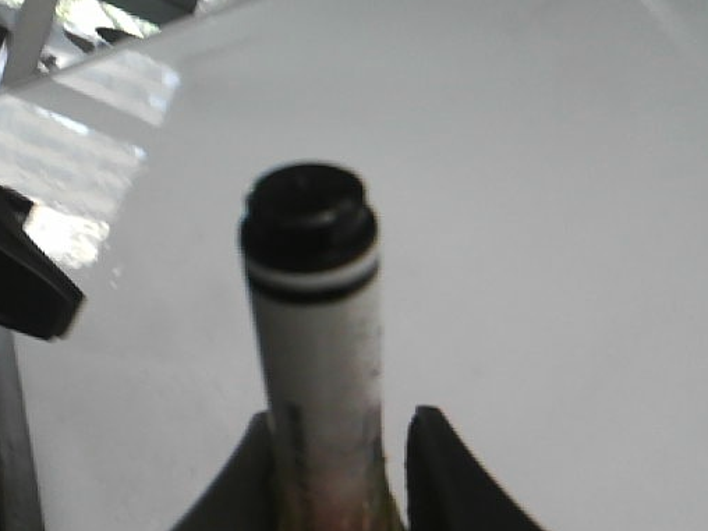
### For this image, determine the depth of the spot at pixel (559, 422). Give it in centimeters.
34.0 cm from the camera.

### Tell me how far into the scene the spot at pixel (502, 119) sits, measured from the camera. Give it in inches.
I'd say 21.0 in.

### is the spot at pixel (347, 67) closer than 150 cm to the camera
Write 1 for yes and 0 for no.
1

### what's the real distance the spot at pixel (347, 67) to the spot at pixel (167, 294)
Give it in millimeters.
Around 300 mm.

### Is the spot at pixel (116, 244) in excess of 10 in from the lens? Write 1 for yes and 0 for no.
1

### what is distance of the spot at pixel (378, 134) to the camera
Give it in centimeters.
That's 56.3 cm.

